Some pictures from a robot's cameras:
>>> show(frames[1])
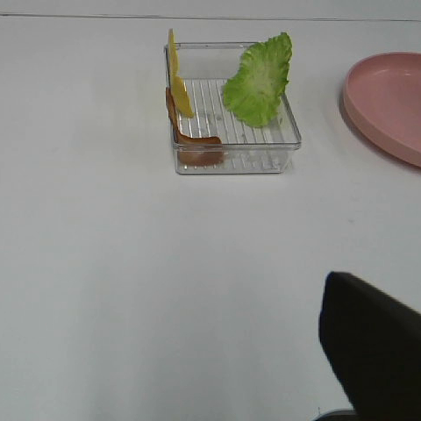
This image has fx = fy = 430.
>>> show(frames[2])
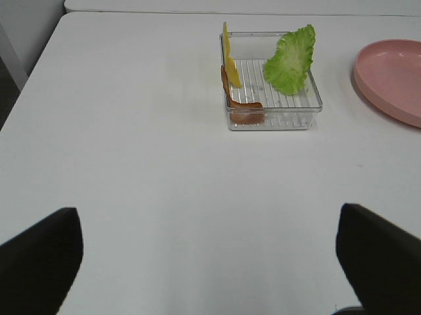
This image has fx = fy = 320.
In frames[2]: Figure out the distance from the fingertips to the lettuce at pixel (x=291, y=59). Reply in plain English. 17.4 inches, roughly.
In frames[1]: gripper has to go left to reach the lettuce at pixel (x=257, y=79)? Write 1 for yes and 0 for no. 0
